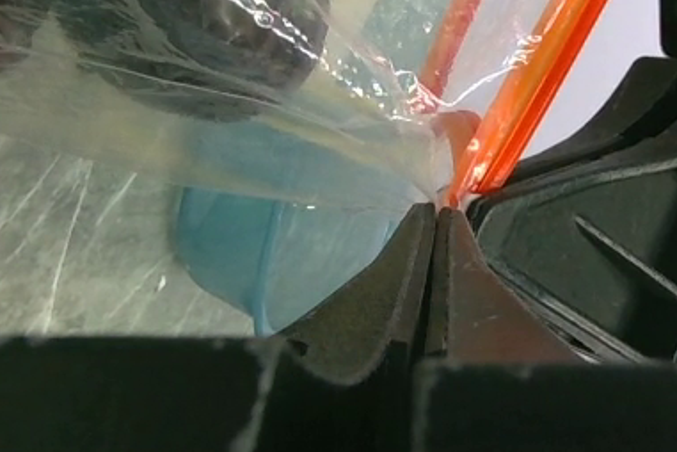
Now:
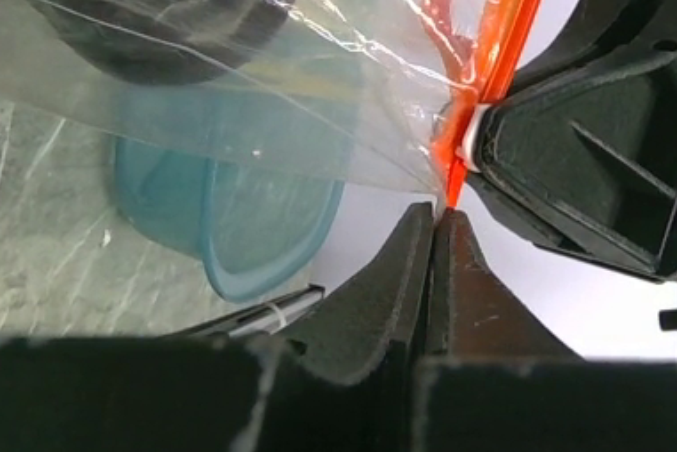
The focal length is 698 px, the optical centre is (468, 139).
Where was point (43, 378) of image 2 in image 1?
on the gripper
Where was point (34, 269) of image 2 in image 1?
[92, 311]
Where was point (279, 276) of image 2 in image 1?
hidden
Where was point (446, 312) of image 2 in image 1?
on the gripper
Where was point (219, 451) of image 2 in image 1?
on the gripper
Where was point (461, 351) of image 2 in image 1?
on the gripper
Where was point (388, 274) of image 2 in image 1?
on the gripper
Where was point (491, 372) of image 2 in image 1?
on the gripper
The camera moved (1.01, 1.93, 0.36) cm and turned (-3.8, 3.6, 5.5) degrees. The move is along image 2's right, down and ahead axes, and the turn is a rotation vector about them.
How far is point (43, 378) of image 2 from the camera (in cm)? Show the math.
In image 1: it moves with the camera, so can't triangulate
Depth ≈ 3.3 cm
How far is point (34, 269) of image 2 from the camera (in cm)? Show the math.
In image 1: (92, 311)
Lens distortion: small
Without the rotation = (92, 311) rotated by (3.8, -3.6, -5.5) degrees = (57, 306)
Parallax in y = 306 - 269 = 37 px
Pixels from centre = 306 - 139 = 167 px
Depth = (focal length · move down - pixels from centre · move ahead) / parallax = (698 · 1.93 - 167 · 0.36) / 37 = (1347.14 - 60.12) / 37 = 1287.02 / 37 = 34.8 cm
